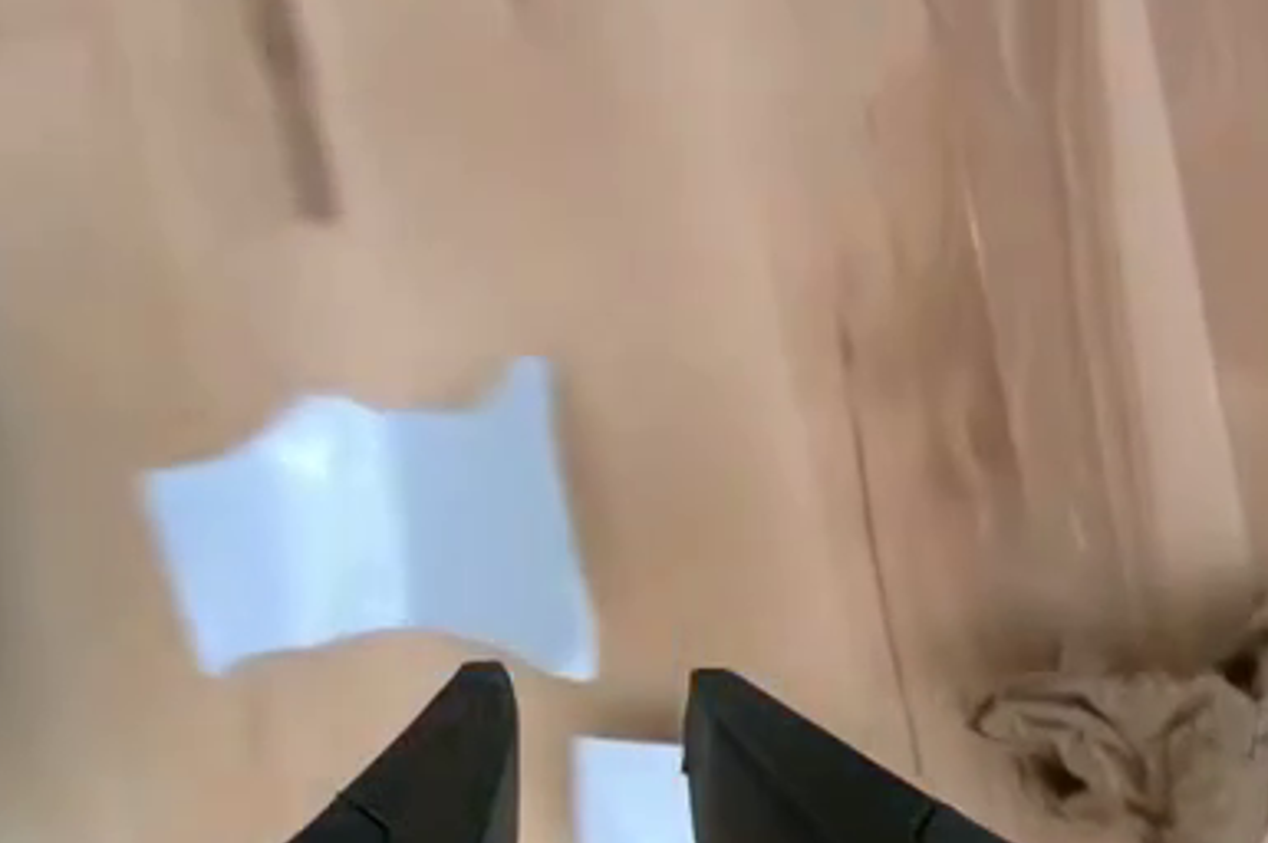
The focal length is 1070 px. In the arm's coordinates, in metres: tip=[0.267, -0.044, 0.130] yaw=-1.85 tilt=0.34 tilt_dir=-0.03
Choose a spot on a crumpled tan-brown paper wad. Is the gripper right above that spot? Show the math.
Crumpled tan-brown paper wad: at (1157, 726)
Spot straight below the gripper: (622, 611)
Error right in the image ~ 0.107 m
Error up in the image ~ -0.021 m
Image right, in the arm's axes = (cos(yaw), sin(yaw)) = (cos(-1.85), sin(-1.85)) = (-0.276, -0.961)
Image up, in the arm's axes = (-sin(yaw), cos(yaw)) = (0.961, -0.276)
Move = error right * image right + error up * image up = 0.107 * (-0.276, -0.961) + (-0.021) * (0.961, -0.276) = (-0.050, -0.097) m
New position = tip + move = (0.267, -0.044) + (-0.050, -0.097) = (0.217, -0.141) m
Distance to move = sqrt((-0.050)**2 + (-0.097)**2) = 0.109 m
Lined up (within 0.02 m)? 0.109 >= 0.02, so no
